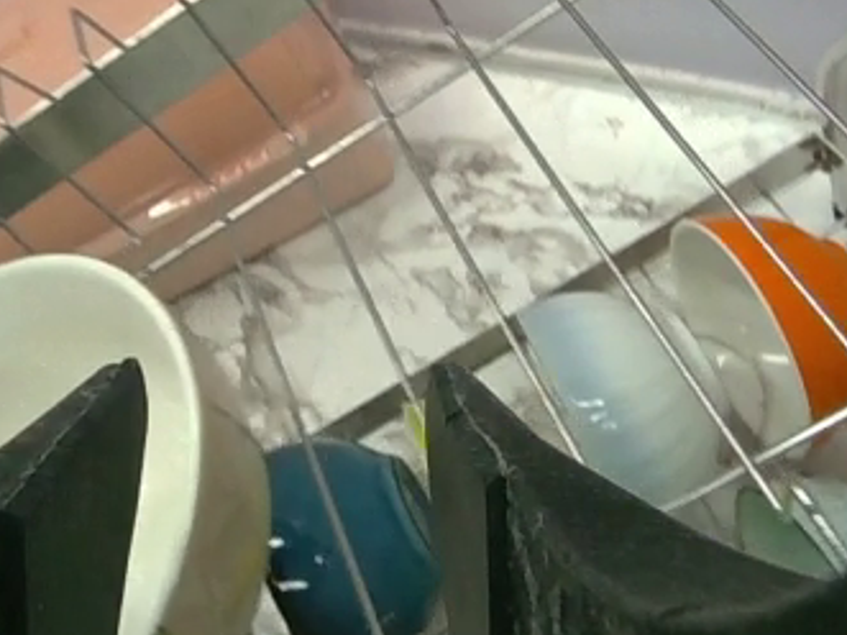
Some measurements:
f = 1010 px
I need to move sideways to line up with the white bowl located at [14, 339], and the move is 6.9 centimeters left.
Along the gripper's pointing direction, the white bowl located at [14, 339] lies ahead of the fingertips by 6.1 centimeters.
